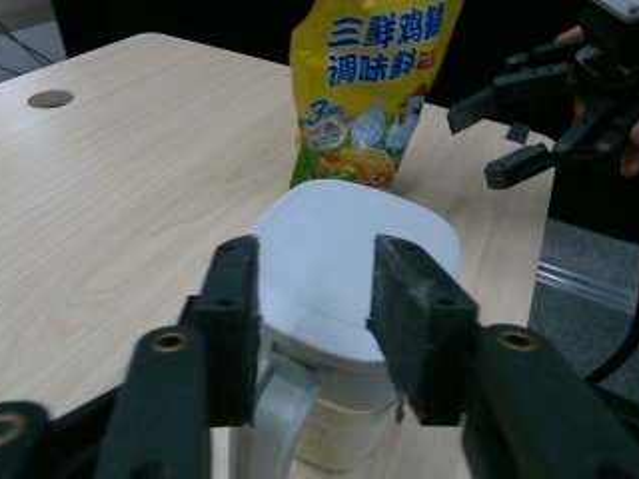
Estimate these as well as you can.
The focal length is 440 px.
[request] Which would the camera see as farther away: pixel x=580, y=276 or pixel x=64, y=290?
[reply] pixel x=580, y=276
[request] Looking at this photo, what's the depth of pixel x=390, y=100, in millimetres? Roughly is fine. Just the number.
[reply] 330
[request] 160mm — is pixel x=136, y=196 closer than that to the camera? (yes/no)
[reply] No
